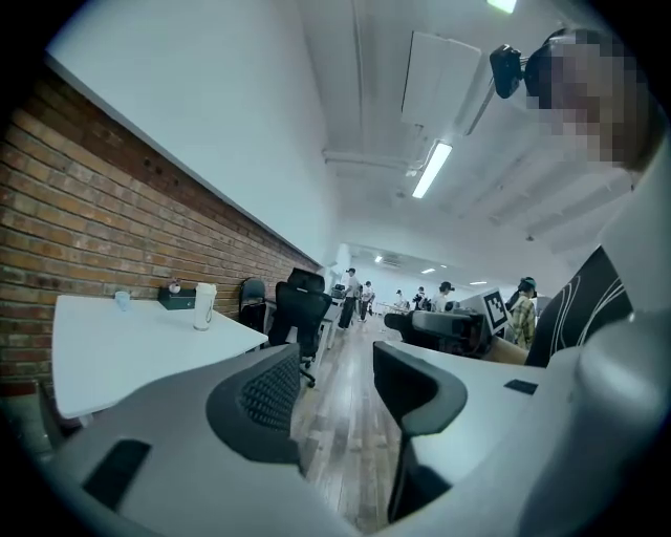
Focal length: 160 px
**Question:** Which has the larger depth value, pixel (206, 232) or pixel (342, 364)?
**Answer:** pixel (342, 364)

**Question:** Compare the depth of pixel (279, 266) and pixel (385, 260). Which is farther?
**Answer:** pixel (385, 260)

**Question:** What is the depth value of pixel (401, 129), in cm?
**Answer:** 153 cm

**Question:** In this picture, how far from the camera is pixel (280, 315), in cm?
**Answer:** 139 cm

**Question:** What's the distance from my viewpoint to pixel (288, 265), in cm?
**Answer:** 211 cm

